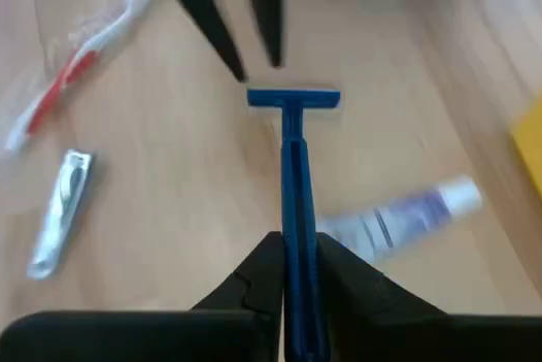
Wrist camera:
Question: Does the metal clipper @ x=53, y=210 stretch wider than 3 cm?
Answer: Nope.

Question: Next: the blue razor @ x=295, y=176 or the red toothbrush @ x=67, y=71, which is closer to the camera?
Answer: The blue razor is nearer.

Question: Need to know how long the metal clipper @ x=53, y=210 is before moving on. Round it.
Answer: Best guess, 8 cm.

